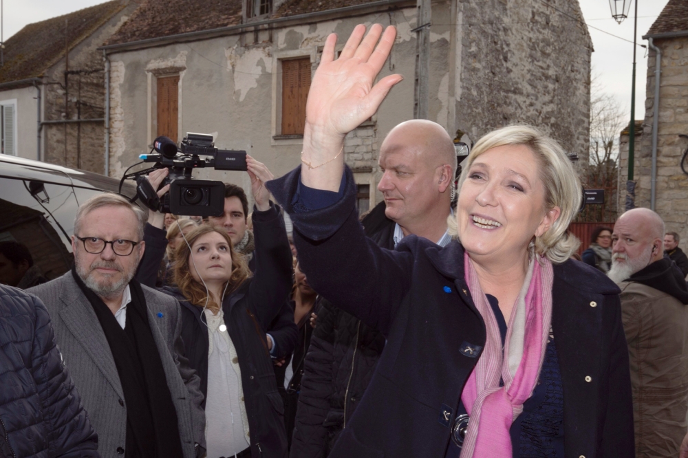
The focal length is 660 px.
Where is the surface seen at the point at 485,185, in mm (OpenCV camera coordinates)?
(459, -142, 2129)

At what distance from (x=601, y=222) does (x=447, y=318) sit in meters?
16.0

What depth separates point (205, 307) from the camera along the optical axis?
12.4 feet

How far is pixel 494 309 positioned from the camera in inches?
83.5

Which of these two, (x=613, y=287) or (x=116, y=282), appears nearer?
(x=613, y=287)

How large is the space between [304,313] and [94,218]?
224 cm

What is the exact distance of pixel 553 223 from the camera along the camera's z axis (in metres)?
2.27

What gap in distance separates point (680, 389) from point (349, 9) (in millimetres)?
11693

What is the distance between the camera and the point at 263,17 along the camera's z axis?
1605 centimetres

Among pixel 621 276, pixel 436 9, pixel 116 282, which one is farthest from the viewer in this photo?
pixel 436 9

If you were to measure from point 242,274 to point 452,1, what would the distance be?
420 inches

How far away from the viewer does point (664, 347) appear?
4.00m

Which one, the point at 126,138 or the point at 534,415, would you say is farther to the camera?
the point at 126,138

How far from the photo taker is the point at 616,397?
216cm

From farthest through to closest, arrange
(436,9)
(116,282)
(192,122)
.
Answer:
(192,122) > (436,9) > (116,282)

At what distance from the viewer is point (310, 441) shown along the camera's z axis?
121 inches

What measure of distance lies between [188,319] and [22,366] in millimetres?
1757

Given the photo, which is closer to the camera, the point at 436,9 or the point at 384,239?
the point at 384,239

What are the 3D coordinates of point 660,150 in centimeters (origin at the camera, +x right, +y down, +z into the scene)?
(661, -165, 1373)

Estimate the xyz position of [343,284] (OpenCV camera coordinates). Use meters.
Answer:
(0.00, 0.15, 1.72)

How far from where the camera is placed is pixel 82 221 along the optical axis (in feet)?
10.5

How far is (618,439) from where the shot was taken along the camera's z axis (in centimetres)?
215

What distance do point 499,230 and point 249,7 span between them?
1557 cm
